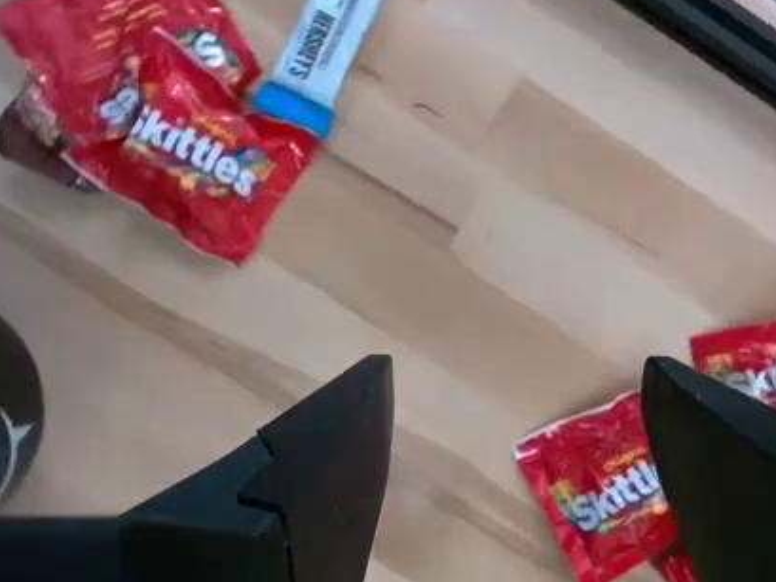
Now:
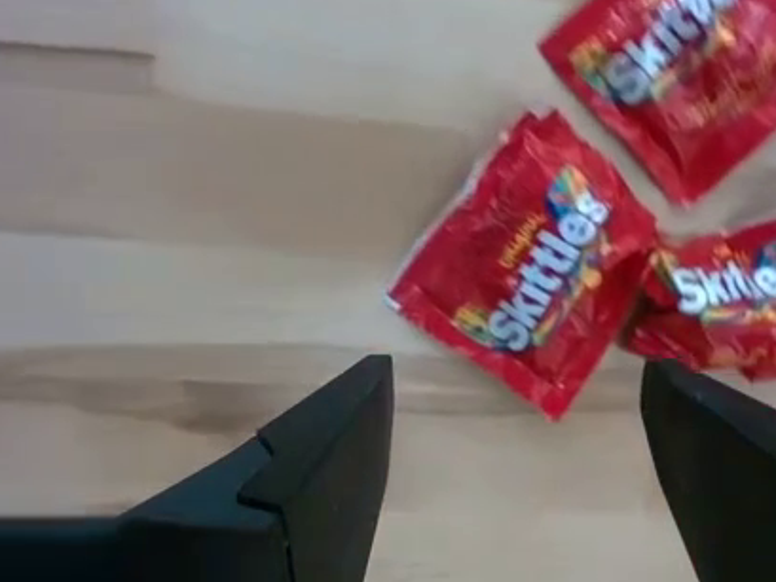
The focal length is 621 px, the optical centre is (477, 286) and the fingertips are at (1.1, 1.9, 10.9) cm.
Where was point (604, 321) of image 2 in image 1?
[651, 540]
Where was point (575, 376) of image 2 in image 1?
[614, 568]
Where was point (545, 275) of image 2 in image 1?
[630, 489]
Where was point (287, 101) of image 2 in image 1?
[523, 295]
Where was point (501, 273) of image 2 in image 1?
[600, 472]
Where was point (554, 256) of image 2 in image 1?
[641, 480]
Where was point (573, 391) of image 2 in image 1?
[607, 579]
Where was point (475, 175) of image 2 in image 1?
[615, 400]
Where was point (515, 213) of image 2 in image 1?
[629, 437]
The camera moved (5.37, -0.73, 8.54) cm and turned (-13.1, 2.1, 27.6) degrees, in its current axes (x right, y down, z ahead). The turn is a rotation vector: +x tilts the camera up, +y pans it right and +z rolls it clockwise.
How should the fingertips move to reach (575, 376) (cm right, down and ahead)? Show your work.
In image 1: (614, 568)
Lens distortion: small
With the camera's turn undone = (614, 568) rotated by (13.1, -2.1, -27.6) degrees = (658, 332)
Parallax in x = 658 − 575 = 83 px
Pixels from centre = 658 − 477 = 181 px
Depth = (focal length × move right − pixels from centre × move ahead) / parallax = (621 × 5.37 − 181 × 8.54) / 83 = (3334.77 − 1545.74) / 83 = 1789.03 / 83 = 21.6 cm
Right of the camera = (x − centre x) × depth / focal length = (575 − 477) × 21.6 / 621 = 3.4 cm
Down from the camera = (y − centre y) × depth / focal length = (376 − 286) × 21.6 / 621 = 3.1 cm
From the fingertips = (right, down, depth) − fingertips = (3.4, 3.1, 21.6) − (1.1, 1.9, 10.9) = (2.3, 1.2, 10.7) cm
Between the fingers? no
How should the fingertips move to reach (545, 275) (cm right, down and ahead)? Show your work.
In image 1: (630, 489)
Lens distortion: small
With the camera's turn undone = (630, 489) rotated by (13.1, -2.1, -27.6) degrees = (643, 261)
Parallax in x = 643 − 545 = 98 px
Pixels from centre = 643 − 477 = 166 px
Depth = (focal length × move right − pixels from centre × move ahead) / parallax = (621 × 5.37 − 166 × 8.54) / 98 = (3334.77 − 1417.64) / 98 = 1917.13 / 98 = 19.6 cm
Right of the camera = (x − centre x) × depth / focal length = (545 − 477) × 19.6 / 621 = 2.1 cm
Down from the camera = (y − centre y) × depth / focal length = (275 − 286) × 19.6 / 621 = -0.3 cm
From the fingertips = (right, down, depth) − fingertips = (2.1, -0.3, 19.6) − (1.1, 1.9, 10.9) = (1.0, -2.2, 8.7) cm
Between the fingers? no
